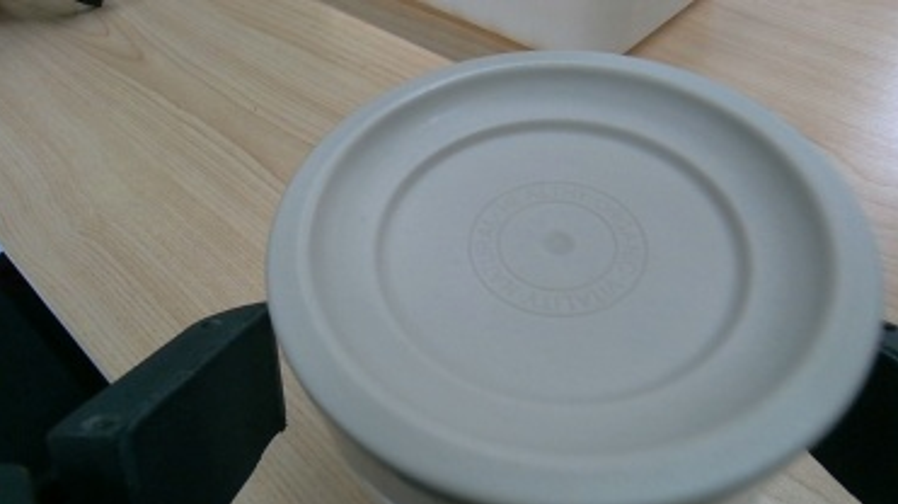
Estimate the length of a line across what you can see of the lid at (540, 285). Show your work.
Physical size ≈ 7.5 cm
Opposite edges: (269, 285), (879, 285)
Apparent size = 879 − 269 = 610 px
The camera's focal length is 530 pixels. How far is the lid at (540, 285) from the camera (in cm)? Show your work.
Distance = focal length × physical size ÷ apparent size = 530 × 7.5 ÷ 610 = 6.5 cm
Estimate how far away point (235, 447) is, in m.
0.073
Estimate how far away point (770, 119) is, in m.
0.080
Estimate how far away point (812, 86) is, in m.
0.228
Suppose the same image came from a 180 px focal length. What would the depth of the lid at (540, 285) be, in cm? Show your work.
Distance = focal length × physical size ÷ apparent size = 180 × 7.5 ÷ 610 = 2.2 cm
